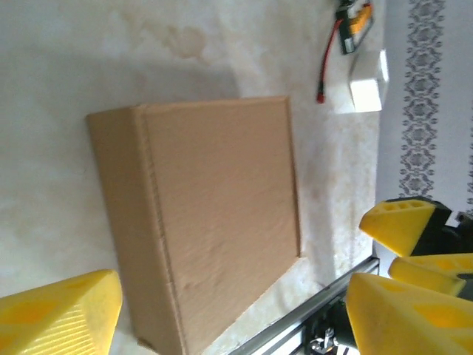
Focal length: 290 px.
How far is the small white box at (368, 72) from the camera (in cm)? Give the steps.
Real size ≈ 10.7 cm
Endpoints: (367, 51), (371, 111)
Apparent size = sqrt((371 - 367)^2 + (111 - 51)^2) = 60 px
Depth = focal length * real size / apparent size = 290 * 10.7 / 60 = 51.7 cm
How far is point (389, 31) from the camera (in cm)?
73.3
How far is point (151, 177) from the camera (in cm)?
14.7
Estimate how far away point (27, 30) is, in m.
0.14
